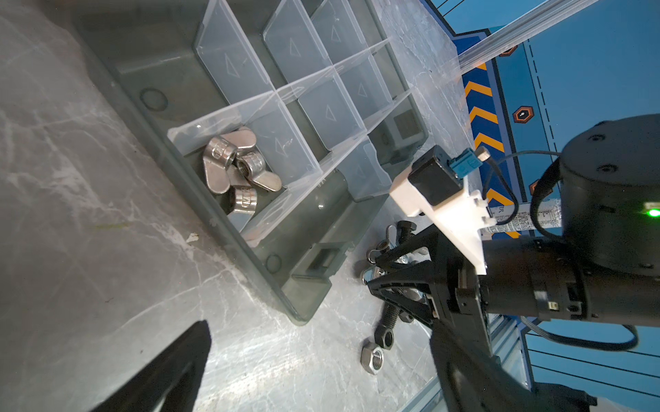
shift to point the gripper at the hex nut @ column 372, row 359:
54 mm right, 155 mm down.
the hex nut @ column 372, row 359 forward separation from the jaw tips along the approach axis:
83 mm.
end effector lateral offset to the black bolt @ column 406, row 226:
120 mm right.
